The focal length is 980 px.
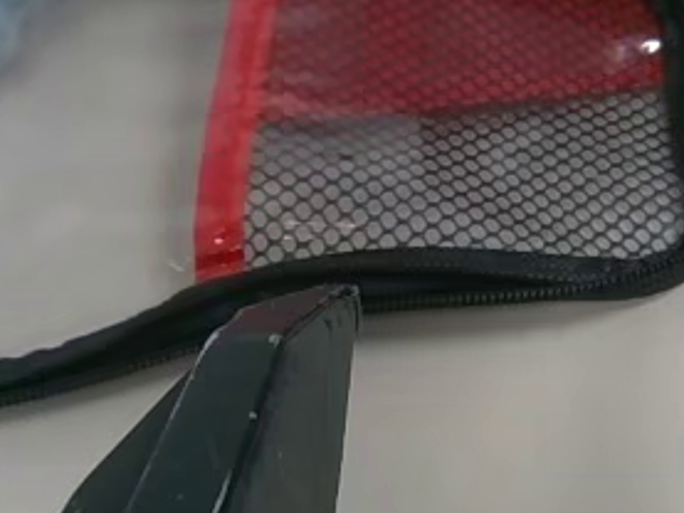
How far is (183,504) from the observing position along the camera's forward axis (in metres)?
0.07

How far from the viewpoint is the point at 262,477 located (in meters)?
0.07

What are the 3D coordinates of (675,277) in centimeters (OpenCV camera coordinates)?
(7.3, 0.5, 20.6)

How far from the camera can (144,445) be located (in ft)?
0.24

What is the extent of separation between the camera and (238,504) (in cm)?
6.6

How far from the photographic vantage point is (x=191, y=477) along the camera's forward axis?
0.07m

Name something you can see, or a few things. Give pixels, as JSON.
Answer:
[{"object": "case", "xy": [450, 134]}]

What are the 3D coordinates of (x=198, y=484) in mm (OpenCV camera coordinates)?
(-9, 15, 67)

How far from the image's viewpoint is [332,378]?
9.2 centimetres

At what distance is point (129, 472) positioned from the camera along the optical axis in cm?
7.0

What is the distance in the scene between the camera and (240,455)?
0.225 feet
